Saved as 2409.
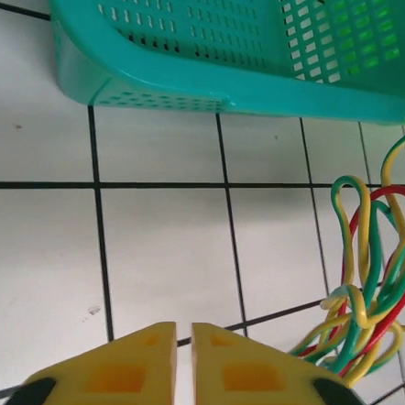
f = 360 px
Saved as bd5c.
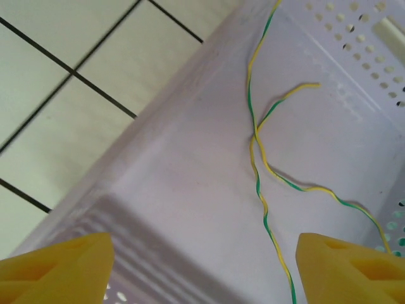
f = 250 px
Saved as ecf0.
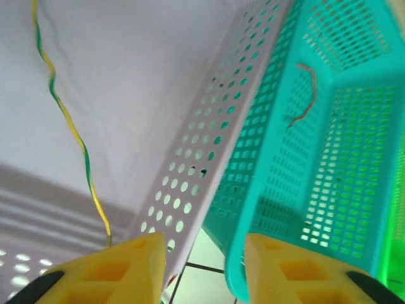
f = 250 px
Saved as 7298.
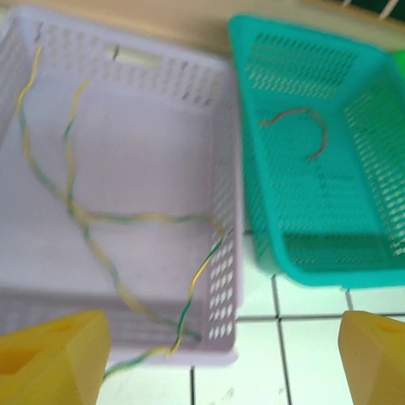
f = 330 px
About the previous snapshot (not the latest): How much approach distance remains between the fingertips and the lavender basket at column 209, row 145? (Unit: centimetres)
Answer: About 12.1 cm
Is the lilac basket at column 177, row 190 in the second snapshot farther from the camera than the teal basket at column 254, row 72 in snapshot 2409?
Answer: Yes
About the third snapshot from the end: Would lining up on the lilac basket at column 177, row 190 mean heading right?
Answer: No
